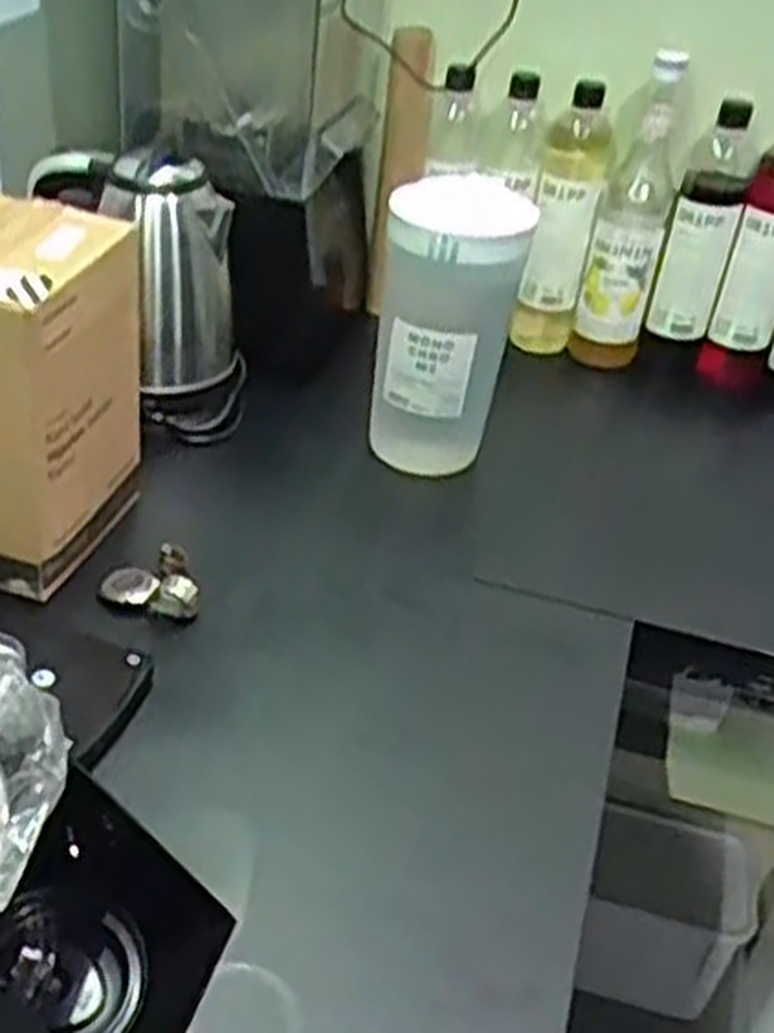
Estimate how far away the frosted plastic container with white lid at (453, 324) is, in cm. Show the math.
Edge pixels: (467, 173), (437, 477)
True size ≈ 26.6 cm
Size in the image = sqrt((467 - 437)^2 + (477 - 173)^2) = 305 px
Focal length ≈ 1170 px
Distance = focal length * true size / size in the image = 1170 * 26.6 / 305 = 102.0 cm
